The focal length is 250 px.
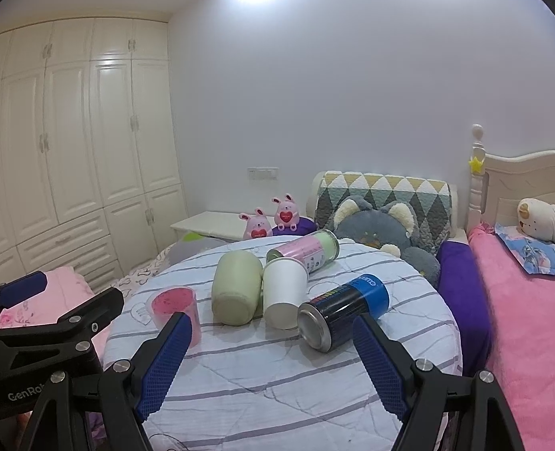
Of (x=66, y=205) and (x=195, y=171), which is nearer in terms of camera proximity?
(x=66, y=205)

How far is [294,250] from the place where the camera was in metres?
0.425

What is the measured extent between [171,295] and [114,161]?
1847mm

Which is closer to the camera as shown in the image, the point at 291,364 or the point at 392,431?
the point at 392,431

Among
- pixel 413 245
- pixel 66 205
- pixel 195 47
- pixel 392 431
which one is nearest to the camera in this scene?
pixel 392 431

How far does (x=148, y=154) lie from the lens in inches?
73.14

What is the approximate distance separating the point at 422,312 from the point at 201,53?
2.169 m

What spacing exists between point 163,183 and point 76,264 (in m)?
1.035

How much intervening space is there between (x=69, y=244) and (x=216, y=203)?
4.096ft

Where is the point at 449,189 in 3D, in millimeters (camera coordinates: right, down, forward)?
(799, -190, 943)

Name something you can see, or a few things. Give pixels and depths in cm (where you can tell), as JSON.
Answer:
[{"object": "striped cloth", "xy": [275, 398], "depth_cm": 20.7}, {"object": "pale green cup", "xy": [236, 288], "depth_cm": 32.5}, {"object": "pink cup", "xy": [176, 308]}, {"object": "pink bed", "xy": [535, 318]}, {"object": "white paper cup", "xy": [285, 292], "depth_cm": 31.5}]

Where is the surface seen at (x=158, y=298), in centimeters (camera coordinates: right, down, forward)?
(-15.8, 9.4, 29.1)

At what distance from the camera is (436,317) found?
0.953 ft

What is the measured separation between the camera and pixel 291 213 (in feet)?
3.701

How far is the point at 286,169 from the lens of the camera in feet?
5.029

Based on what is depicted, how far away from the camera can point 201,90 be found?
170.5 cm

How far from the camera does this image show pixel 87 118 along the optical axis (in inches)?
52.63

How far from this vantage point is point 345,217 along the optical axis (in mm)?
1071
